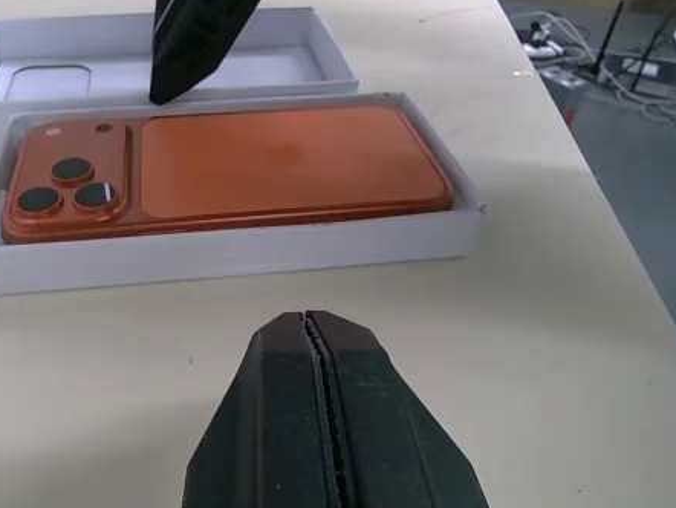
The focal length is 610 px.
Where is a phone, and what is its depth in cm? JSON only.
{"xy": [92, 179], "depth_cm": 21.6}
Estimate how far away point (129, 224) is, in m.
0.20
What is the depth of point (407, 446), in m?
0.07
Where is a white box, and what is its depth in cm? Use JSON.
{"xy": [178, 256], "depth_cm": 20.3}
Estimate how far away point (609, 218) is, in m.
0.24
